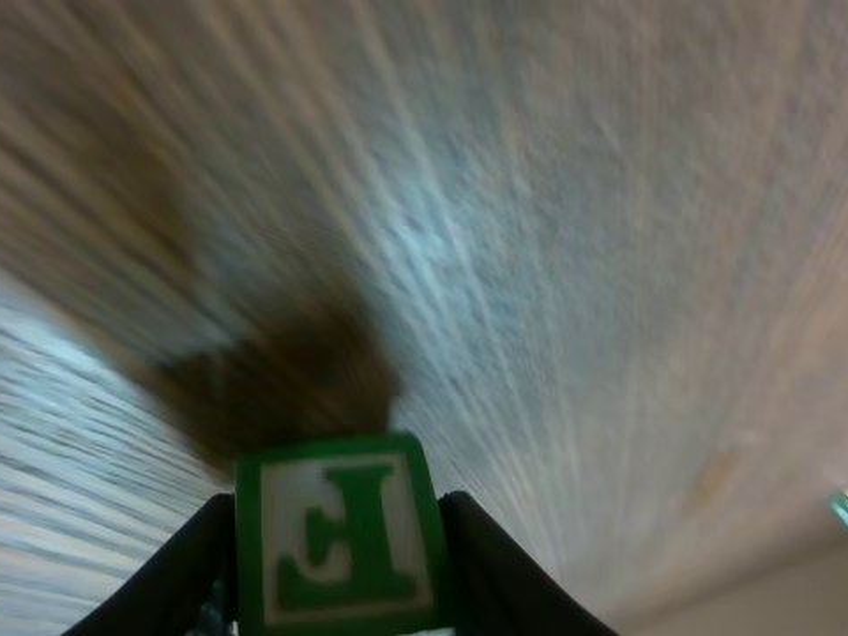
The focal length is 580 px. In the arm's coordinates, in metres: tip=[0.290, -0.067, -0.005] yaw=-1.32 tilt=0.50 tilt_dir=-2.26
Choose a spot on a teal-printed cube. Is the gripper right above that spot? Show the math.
Teal-printed cube: at (340, 536)
Where the gripper would land: (320, 467)
Error right in the picture ≈ -0.001 m
Error up in the picture ≈ 0.012 m, ignoring height (the point only appears below the landing spot because of the viewpoint)
Picture right, in the arm's axes = (cos(yaw), sin(yaw)) = (cos(-1.32), sin(-1.32)) = (0.248, -0.969)
Picture up, in the arm's axes = (-sin(yaw), cos(yaw)) = (0.969, 0.248)
Move = error right · picture right + error up · picture up = -0.001 · (0.248, -0.969) + 0.012 · (0.969, 0.248) = (0.011, 0.004) m
Target = tip + move = (0.290, -0.067) + (0.011, 0.004) = (0.301, -0.063) m
Length of the move = √(0.011² + 0.004²) = 0.012 m
Lined up (within 0.02 m)? 0.012 < 0.02, so yes
